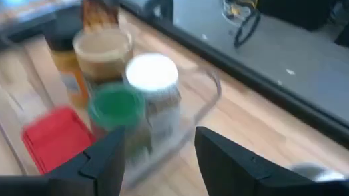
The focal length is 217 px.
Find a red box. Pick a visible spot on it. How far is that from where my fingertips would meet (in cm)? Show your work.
Where the fingertips would meet: pixel (166, 133), depth ≈ 10.9 cm
Red box: pixel (57, 137), depth ≈ 17.5 cm
Ahead = object depth - fingertip depth = 17.5 - 10.9 = 6.6 cm
Right of the fingertips ≈ -8.2 cm
Down from the fingertips ≈ 1.5 cm
Distance = √(ahead² + right² + down²) = √(6.6² + (-8.2)² + 1.5²) = 10.6 cm
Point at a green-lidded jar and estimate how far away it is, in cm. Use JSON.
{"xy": [116, 103], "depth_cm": 16.5}
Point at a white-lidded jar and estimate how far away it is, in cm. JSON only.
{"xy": [151, 73], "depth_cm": 18.5}
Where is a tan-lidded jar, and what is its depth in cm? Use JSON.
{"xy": [100, 47], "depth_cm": 20.7}
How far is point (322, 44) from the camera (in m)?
1.803
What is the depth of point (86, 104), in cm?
29.9
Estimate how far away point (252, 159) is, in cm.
6.9
